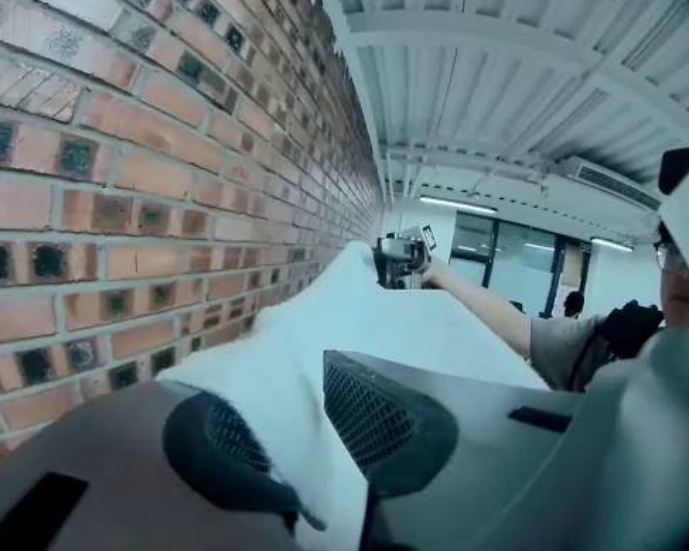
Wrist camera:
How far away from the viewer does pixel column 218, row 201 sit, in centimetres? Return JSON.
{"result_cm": 32.6}
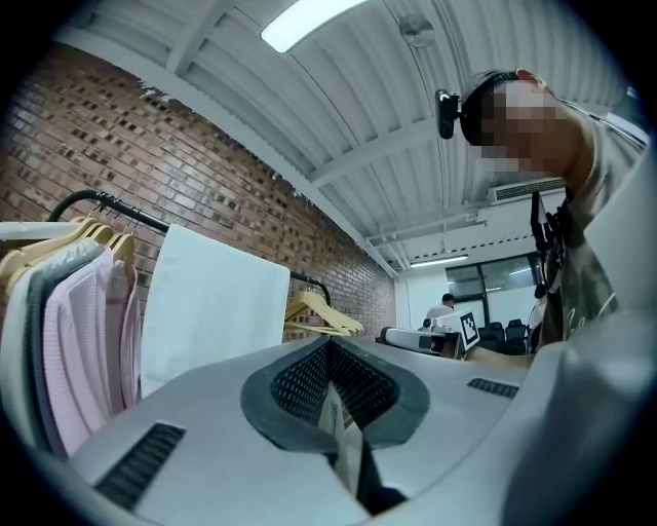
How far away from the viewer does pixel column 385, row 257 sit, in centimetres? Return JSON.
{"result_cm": 352.2}
